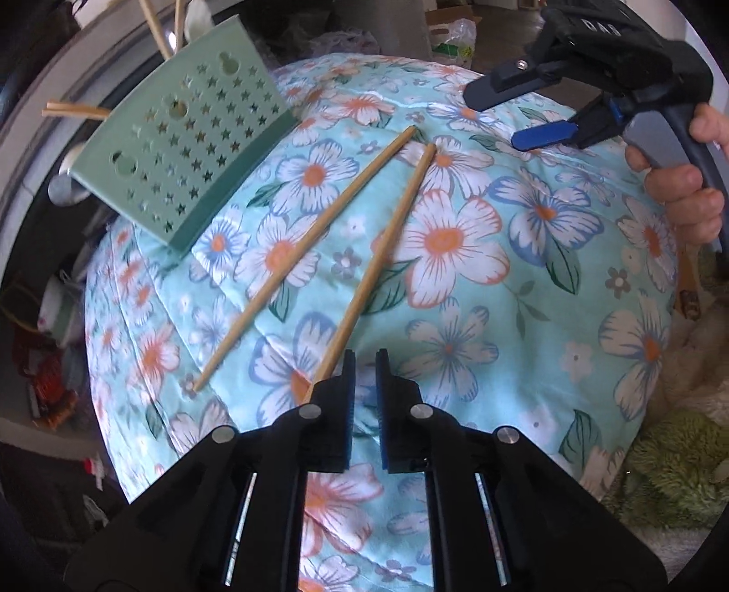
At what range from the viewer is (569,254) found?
12.3 centimetres

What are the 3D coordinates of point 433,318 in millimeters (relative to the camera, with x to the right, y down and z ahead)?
(32, 13, 129)

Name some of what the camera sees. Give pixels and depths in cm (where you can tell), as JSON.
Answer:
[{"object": "green fuzzy rug", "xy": [675, 465]}, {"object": "floral cloth", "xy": [524, 296], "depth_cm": 12.0}, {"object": "green star-perforated utensil holder", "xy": [191, 150], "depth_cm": 17.7}]

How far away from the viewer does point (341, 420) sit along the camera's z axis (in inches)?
2.93

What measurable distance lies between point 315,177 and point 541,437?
20.5 cm

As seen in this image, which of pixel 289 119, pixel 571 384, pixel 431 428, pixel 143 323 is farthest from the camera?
pixel 289 119

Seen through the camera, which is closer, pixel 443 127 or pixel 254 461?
pixel 254 461

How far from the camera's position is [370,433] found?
0.371 ft

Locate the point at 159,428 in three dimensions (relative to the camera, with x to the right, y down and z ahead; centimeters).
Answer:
(-14.3, 9.5, 13.5)

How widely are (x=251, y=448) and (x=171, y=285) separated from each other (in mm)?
193

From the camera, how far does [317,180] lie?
18.5 cm

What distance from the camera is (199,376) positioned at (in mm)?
152

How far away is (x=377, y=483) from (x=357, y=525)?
0.02 meters

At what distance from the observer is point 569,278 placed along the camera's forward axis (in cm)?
11.8

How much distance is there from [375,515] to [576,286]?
0.481 feet

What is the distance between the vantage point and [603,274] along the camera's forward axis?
0.11 m

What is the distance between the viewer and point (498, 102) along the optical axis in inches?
4.03

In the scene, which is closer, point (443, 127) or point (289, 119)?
point (443, 127)
